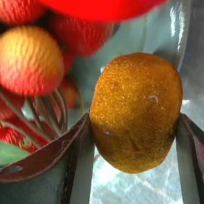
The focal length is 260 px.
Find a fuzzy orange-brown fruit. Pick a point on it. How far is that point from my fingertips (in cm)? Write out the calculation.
Where the fingertips would meet: pixel (136, 121), depth: about 14.9 cm
Fuzzy orange-brown fruit: pixel (135, 110), depth: about 12.3 cm
Forward = object depth - fingertip depth = 12.3 - 14.9 = -2.6 cm
Right of the fingertips: about 0.0 cm
Down from the fingertips: about -0.8 cm
Distance = sqrt(forward^2 + right^2 + down^2) = sqrt((-2.6)^2 + 0.0^2 + (-0.8)^2) = 2.7 cm
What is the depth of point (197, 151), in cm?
9.2
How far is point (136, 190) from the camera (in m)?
0.241
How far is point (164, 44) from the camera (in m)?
0.156
